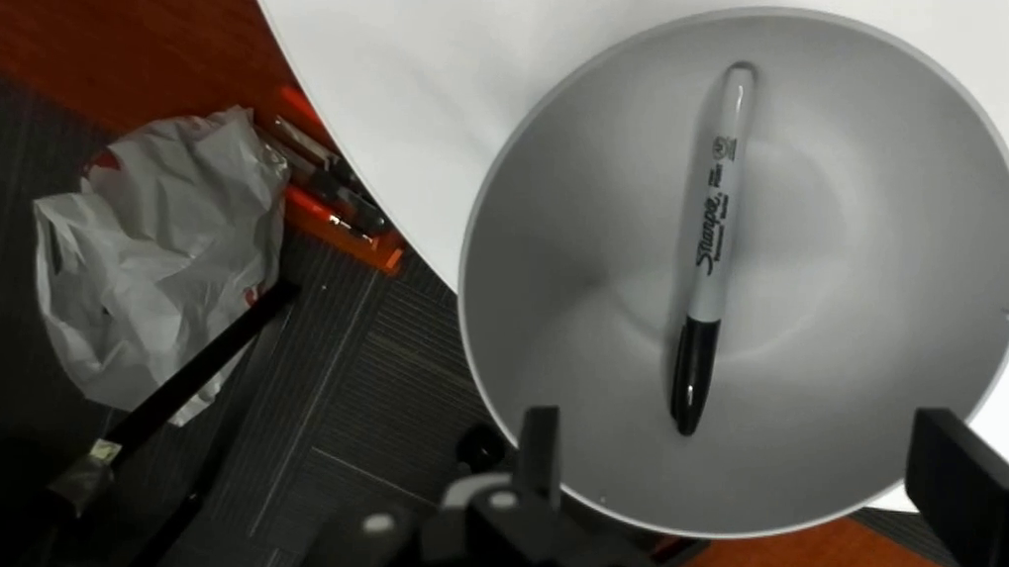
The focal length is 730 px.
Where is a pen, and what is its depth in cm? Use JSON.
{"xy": [699, 334], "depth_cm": 27.2}
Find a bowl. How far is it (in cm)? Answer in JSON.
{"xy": [880, 243], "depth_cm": 25.8}
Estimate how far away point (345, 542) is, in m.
0.106
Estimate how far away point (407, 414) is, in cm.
120.7
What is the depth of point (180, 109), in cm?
98.8
